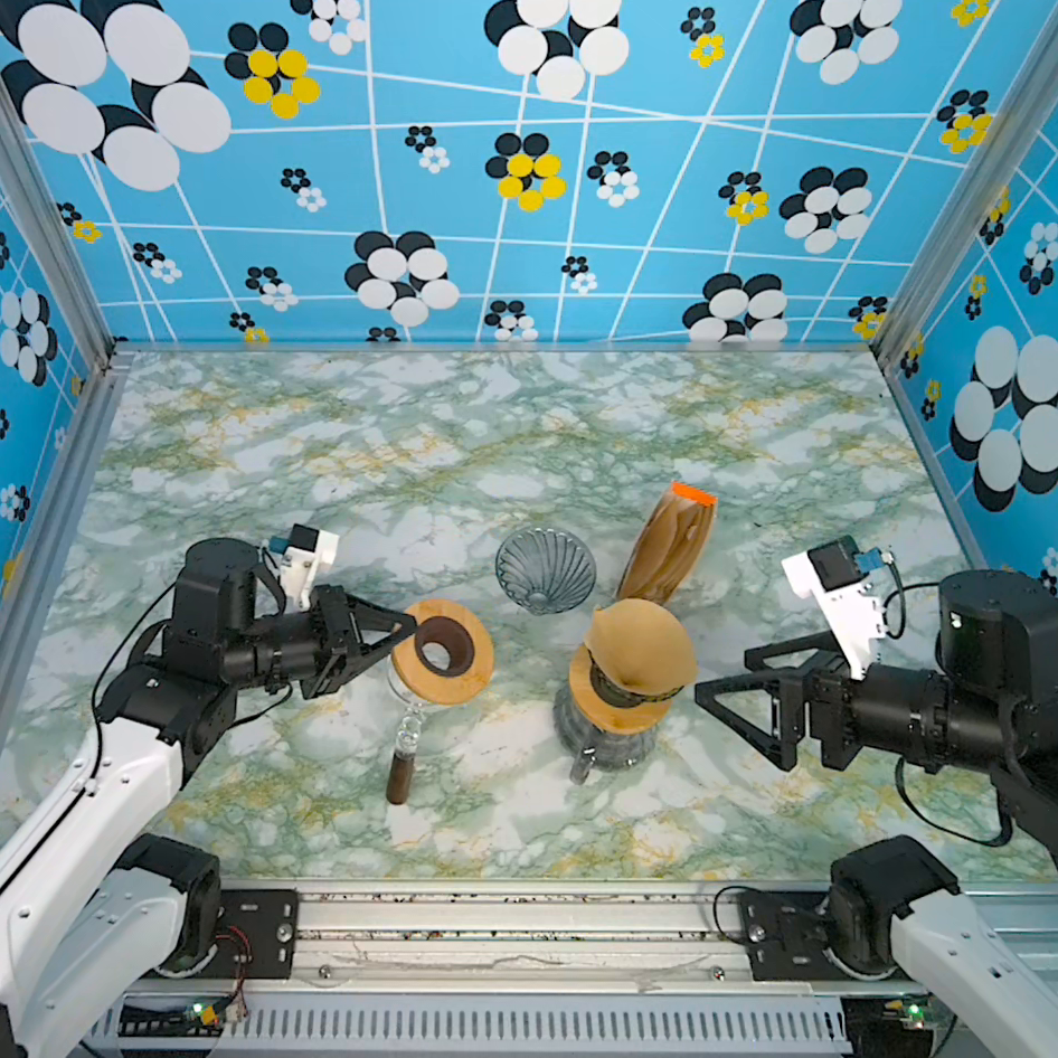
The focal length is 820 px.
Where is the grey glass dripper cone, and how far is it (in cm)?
(541, 569), 95.2 cm
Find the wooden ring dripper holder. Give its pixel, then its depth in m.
(616, 714), 0.781 m
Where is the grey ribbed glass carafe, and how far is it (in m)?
(592, 744), 0.792 m
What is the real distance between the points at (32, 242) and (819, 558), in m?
1.000
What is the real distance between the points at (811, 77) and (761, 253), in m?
0.248
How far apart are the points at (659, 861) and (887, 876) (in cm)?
21.1
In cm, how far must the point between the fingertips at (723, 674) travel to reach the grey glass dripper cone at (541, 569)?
32.8
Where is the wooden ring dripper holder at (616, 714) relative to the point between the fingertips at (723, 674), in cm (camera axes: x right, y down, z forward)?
-5.4, 8.0, 13.8
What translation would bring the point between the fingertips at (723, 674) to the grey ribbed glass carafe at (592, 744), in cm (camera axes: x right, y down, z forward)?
-7.5, 11.3, 14.9
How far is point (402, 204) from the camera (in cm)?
108.9
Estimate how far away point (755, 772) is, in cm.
85.2
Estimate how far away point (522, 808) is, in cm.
82.8
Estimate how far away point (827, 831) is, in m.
0.812
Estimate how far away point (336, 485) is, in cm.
107.5
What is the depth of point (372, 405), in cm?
116.7
